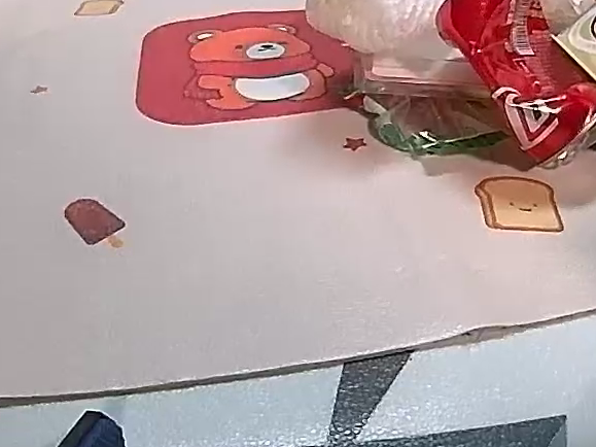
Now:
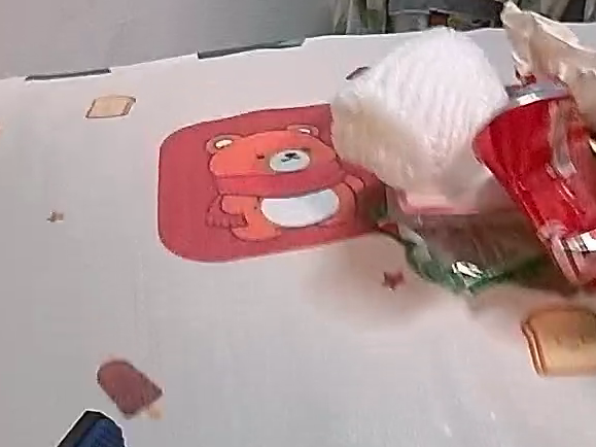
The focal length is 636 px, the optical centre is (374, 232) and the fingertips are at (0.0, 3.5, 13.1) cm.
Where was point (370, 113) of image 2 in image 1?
out of view
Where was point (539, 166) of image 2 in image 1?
[498, 40]
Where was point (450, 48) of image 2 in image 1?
out of view
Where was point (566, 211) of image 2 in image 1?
[522, 82]
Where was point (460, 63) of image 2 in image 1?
out of view
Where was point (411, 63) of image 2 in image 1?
out of view
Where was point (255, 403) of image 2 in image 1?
[214, 236]
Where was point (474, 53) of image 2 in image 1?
out of view
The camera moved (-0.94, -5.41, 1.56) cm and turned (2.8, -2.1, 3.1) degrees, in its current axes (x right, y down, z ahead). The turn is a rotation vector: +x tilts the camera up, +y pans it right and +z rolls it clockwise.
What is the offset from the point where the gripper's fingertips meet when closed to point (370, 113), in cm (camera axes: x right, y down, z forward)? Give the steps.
In image 1: out of view, so can't triangulate
Depth ≈ 28.0 cm
Right of the camera = (x − centre x) × depth / focal length = (370 − 374) × 28.0 / 636 = -0.2 cm
Down from the camera = (y − centre y) × depth / focal length = (113 − 232) × 28.0 / 636 = -5.2 cm
From the fingertips = (right, down, depth) − fingertips = (-0.2, -5.2, 28.0) − (0.0, 3.5, 13.1) = (-0.2, -8.7, 14.9) cm
If I closed now, would that point be between the fingertips? no
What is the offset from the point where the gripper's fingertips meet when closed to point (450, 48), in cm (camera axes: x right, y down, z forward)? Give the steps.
In image 1: out of view, so can't triangulate
Depth ≈ 32.9 cm
Right of the camera ≈ 4.0 cm
Down from the camera ≈ -9.8 cm
From the fingertips = (right, down, depth) − fingertips = (4.0, -9.8, 32.9) − (0.0, 3.5, 13.1) = (4.0, -13.3, 19.8) cm
If I closed now, would that point be between the fingertips? no
